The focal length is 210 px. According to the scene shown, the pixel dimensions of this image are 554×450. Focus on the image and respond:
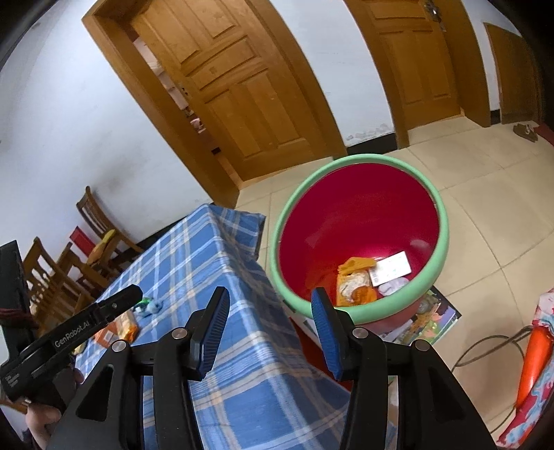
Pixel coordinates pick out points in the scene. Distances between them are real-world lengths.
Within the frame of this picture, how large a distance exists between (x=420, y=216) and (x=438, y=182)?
0.88 meters

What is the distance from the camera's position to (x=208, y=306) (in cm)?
9.6

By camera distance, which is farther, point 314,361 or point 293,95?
point 293,95

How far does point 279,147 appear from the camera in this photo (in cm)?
149.6

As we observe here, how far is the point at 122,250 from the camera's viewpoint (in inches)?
70.62

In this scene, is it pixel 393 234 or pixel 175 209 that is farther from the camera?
pixel 175 209

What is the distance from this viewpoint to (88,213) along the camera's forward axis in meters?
1.48

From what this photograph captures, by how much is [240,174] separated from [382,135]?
45.82 inches

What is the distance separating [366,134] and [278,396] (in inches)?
53.46

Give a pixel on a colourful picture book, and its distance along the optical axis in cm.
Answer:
(433, 317), 31.9 cm

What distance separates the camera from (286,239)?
33.0cm

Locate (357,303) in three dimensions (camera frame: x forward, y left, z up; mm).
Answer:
(361, -159, -123)

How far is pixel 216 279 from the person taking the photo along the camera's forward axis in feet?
0.90

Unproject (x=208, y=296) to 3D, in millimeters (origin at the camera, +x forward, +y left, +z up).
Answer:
(260, 81, -77)

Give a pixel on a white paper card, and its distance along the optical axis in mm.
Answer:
(391, 268), 393 mm

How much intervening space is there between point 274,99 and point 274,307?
134.4 centimetres

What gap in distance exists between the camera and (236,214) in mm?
539

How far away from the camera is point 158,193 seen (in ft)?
4.86

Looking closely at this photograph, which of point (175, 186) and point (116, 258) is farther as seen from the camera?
point (116, 258)
